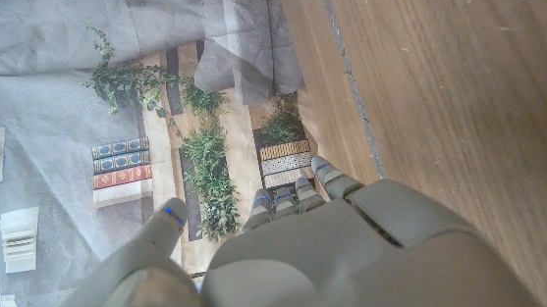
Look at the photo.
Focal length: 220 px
the point at column 93, row 48 camera depth (mm)	603
estimated depth of the point at column 244, row 212 (mm)	501
distant one of the point at column 424, row 134, the point at column 290, row 101	point at column 290, row 101
